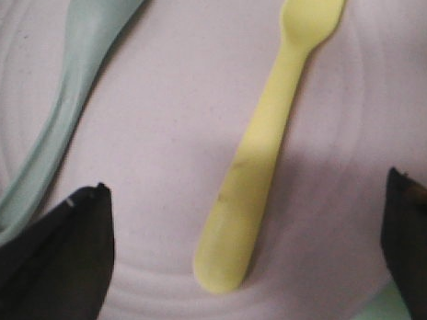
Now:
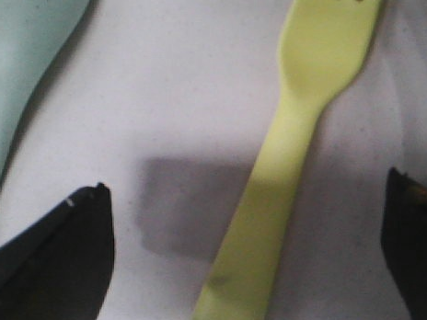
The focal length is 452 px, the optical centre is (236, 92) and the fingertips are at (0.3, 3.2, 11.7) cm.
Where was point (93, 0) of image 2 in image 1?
out of view
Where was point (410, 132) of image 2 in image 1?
[368, 72]
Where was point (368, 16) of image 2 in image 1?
out of view
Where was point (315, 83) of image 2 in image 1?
[304, 36]
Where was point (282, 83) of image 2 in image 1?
[282, 36]
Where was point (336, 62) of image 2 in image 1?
[318, 22]
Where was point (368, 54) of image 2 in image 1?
[340, 19]
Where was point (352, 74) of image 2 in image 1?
[329, 32]
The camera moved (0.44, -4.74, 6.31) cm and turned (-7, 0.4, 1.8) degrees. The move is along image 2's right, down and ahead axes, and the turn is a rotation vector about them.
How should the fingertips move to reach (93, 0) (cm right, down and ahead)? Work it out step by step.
Match in image 1: out of view, so can't triangulate
Depth by eye ≈ 15.5 cm
Right of the camera = (x − centre x) × depth ÷ focal length = (93 − 236) × 15.5 ÷ 452 = -4.9 cm
Down from the camera = (y − centre y) × depth ÷ focal length = (0 − 92) × 15.5 ÷ 452 = -3.2 cm
Offset = (right, down, depth) − fingertips = (-4.9, -3.2, 15.5) − (0.3, 3.2, 11.7) = (-5.2, -6.4, 3.8) cm
Between the fingers? no
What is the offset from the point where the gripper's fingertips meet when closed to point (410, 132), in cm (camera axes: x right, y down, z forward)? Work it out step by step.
Match in image 1: (368, 72)
Lens distortion: small
Corrected for the turn = (368, 72) rotated by (7, -0.4, -1.8) degrees = (365, 12)
Disparity in y = 12 − 132 = -120 px
Pixels from centre = 12 − 92 = -80 px
Depth = (focal length × move down − pixels from centre × move ahead) ÷ disparity = (452 × (-4.74) − (-80) × 6.31) ÷ (-120) = (-2142.48 − (-504.8)) ÷ (-120) = -1637.68 ÷ (-120) = 13.6 cm
Right of the camera = (x − centre x) × depth ÷ focal length = (410 − 236) × 13.6 ÷ 452 = 5.2 cm
Down from the camera = (y − centre y) × depth ÷ focal length = (132 − 92) × 13.6 ÷ 452 = 1.2 cm
Offset = (right, down, depth) − fingertips = (5.2, 1.2, 13.6) − (0.3, 3.2, 11.7) = (4.9, -2.0, 1.9) cm
Between the fingers? no
